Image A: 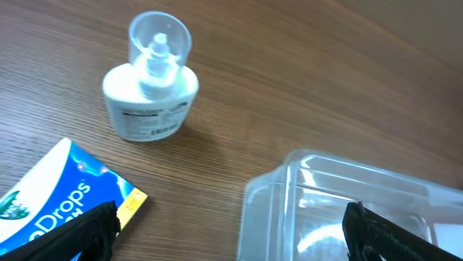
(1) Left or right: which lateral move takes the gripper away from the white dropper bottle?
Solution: right
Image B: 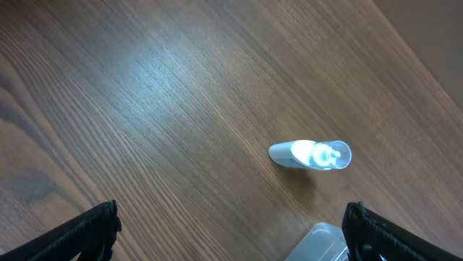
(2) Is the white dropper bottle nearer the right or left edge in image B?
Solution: right
